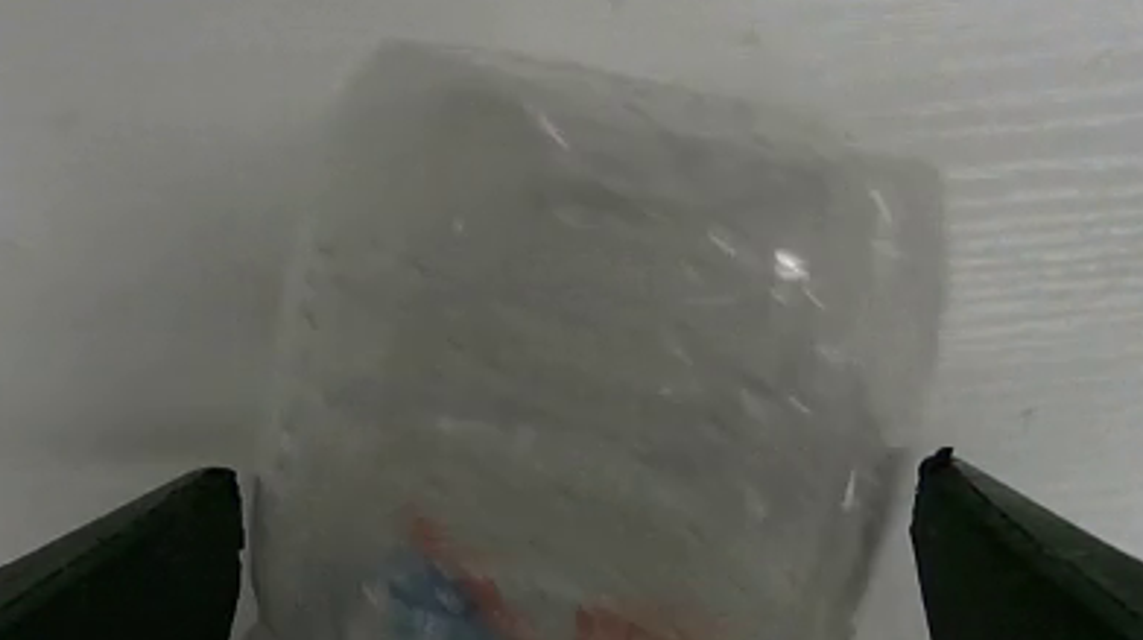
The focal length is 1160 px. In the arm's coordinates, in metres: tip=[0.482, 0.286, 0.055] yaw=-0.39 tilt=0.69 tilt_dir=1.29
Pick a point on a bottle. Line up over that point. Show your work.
Bottle: pixel (606, 343)
Going straight down, the gripper lands at: (576, 487)
Error right in the picture ≈ 0.004 m
Error up in the picture ≈ 0.020 m
Picture right, in the arm's axes = (cos(yaw), sin(yaw)) = (cos(-0.39), sin(-0.39)) = (0.925, -0.380)
Picture up, in the arm's axes = (-sin(yaw), cos(yaw)) = (0.380, 0.925)
Move = error right × picture right + error up × picture up = 0.004 × (0.925, -0.380) + 0.020 × (0.380, 0.925) = (0.011, 0.017) m
New position = tip + move = (0.482, 0.286) + (0.011, 0.017) = (0.493, 0.303) m
Distance to move = √(0.011² + 0.017²) = 0.02025 m
Lined up before moving (within 0.02 m)? 0.02025 ≥ 0.02, so no
